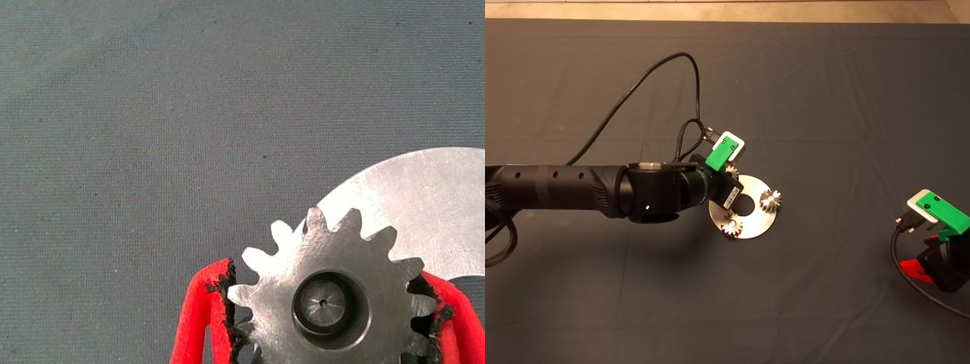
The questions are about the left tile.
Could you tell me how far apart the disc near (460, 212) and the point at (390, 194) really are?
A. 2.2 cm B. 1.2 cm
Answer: A
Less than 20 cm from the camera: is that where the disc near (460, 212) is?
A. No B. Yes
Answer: B
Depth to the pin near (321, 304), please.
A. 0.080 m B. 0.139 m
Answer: A
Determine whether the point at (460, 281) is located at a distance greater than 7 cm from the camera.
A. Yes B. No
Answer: A
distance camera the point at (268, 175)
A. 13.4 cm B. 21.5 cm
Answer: A
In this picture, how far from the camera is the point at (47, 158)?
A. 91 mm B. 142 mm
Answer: B
